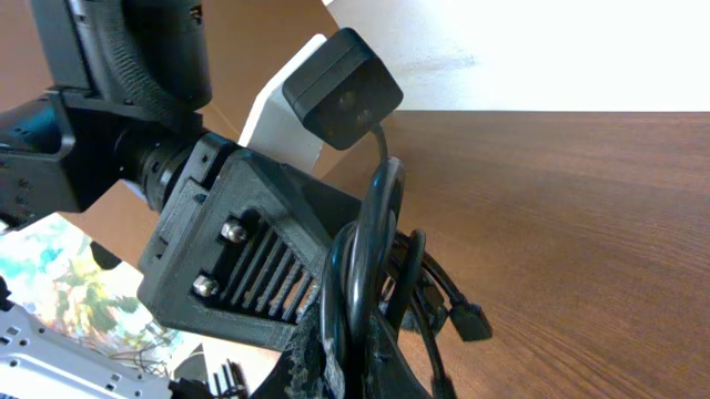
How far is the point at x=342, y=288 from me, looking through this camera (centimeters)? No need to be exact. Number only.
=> 8
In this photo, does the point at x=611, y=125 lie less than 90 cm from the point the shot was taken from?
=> yep
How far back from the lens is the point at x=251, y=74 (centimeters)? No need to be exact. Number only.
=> 91
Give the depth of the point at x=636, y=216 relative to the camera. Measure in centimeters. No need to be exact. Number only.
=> 44
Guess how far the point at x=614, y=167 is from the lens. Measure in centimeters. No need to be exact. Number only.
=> 50
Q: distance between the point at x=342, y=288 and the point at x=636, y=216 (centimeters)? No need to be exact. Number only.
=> 50
